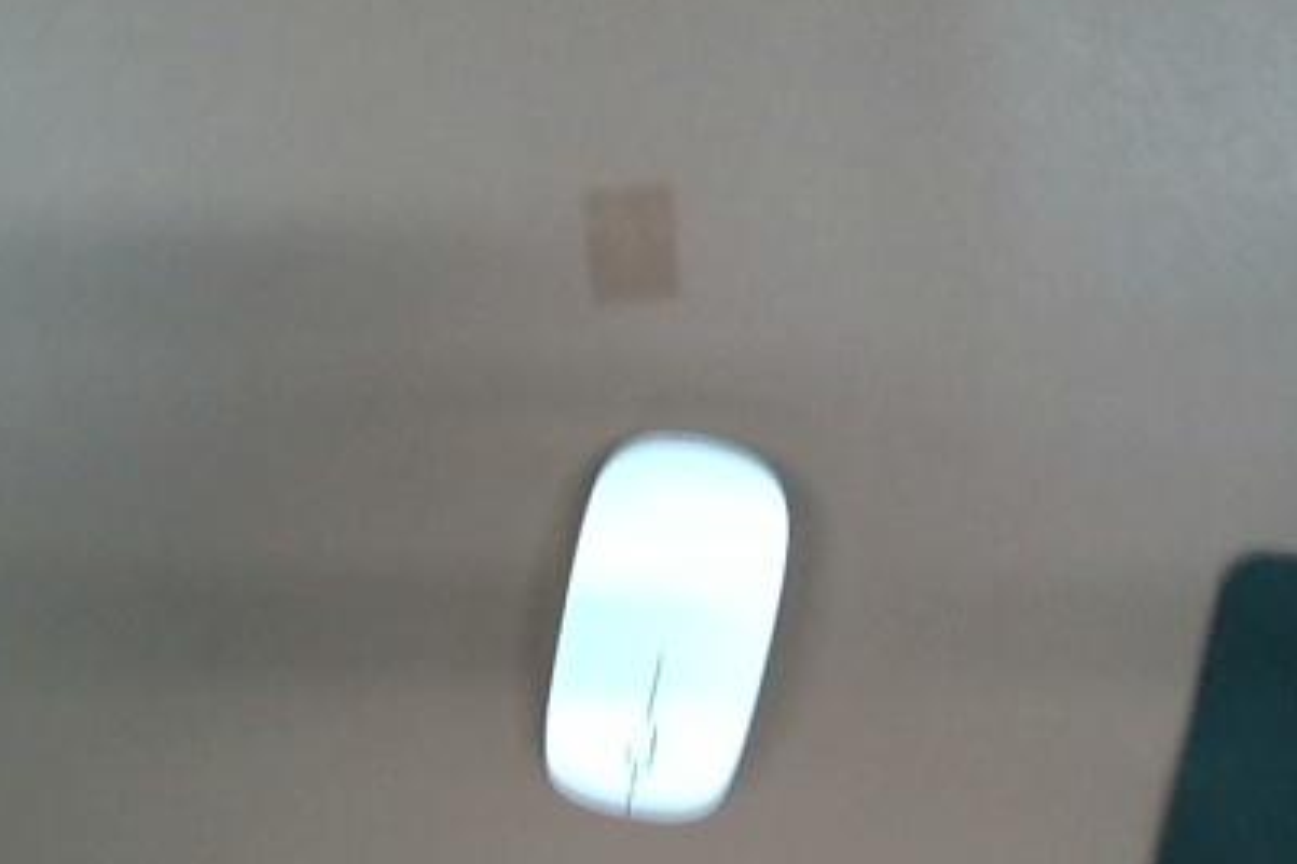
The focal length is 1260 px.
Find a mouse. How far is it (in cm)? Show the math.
Pixel: (674, 593)
Endpoints: (627, 816), (706, 439)
Span in the image = sqrt((706 - 627)^2 + (816 - 439)^2) = 385 px
Real span ≈ 11.5 cm
Depth = focal length * real span / span in the image = 1260 * 11.5 / 385 = 37.6 cm
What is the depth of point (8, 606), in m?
0.37
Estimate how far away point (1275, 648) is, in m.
0.37
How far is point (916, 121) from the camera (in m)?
0.33
